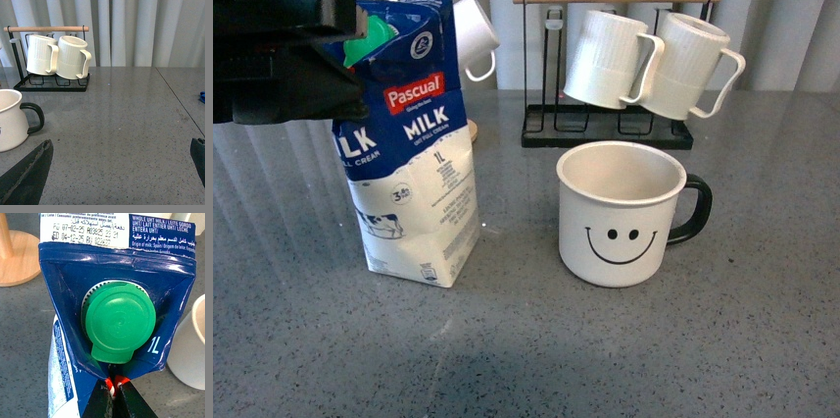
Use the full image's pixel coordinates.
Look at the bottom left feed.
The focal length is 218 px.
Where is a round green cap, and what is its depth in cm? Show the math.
Location: (118, 322)
Endpoints: (108, 282), (130, 358)
Apparent size = √((130 - 108)² + (358 - 282)²) = 79 px
Real size ≈ 3.4 cm
Distance from the camera = focal length × real size / apparent size = 218 × 3.4 / 79 = 9.4 cm
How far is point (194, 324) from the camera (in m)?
0.22
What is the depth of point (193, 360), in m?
0.23
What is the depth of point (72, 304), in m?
0.09
